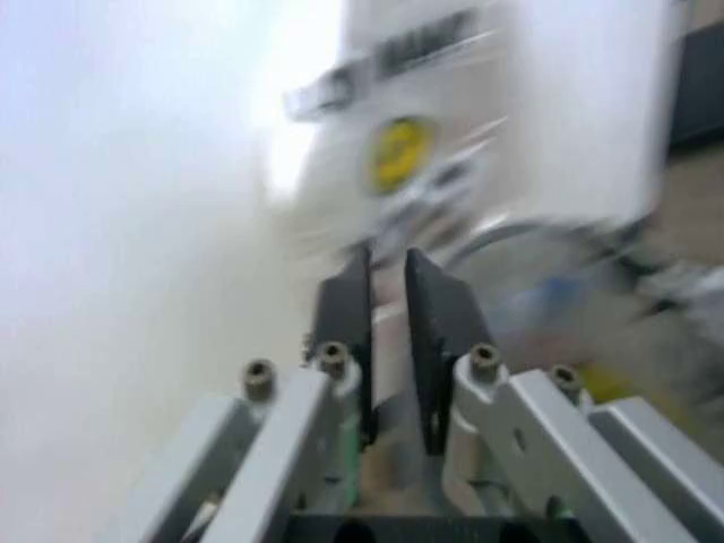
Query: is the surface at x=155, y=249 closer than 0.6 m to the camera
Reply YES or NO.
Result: YES
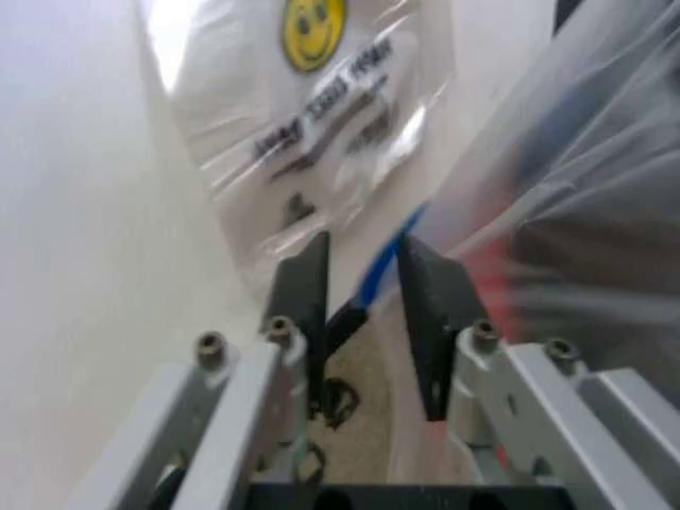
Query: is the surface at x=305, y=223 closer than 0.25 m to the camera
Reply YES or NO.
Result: NO
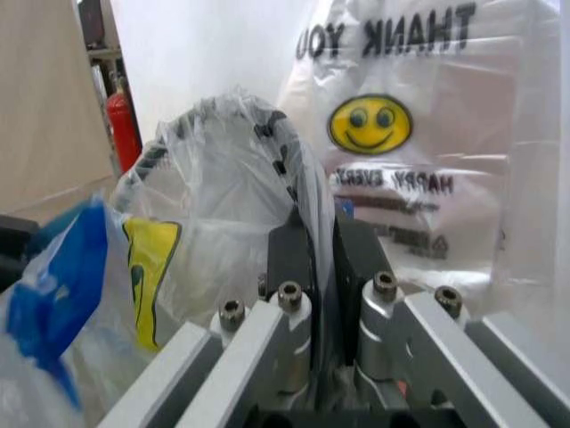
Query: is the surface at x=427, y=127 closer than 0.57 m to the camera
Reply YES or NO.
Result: YES
